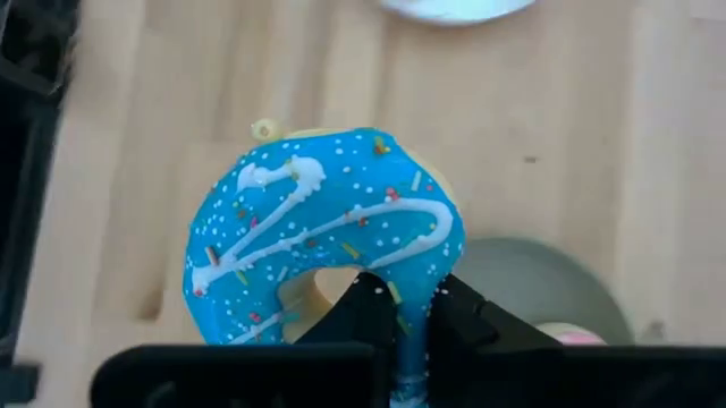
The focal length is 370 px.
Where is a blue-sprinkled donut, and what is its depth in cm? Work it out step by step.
Pixel: (326, 202)
Edges: (200, 208), (440, 280)
Span in pixels = sqrt((440 - 200)**2 + (280 - 208)**2) = 251 px
Real span ~ 6.2 cm
Distance from the camera = focal length * real span / span in pixels = 370 * 6.2 / 251 = 9.1 cm
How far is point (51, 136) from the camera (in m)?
0.258
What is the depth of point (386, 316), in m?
0.068
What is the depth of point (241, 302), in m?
0.091
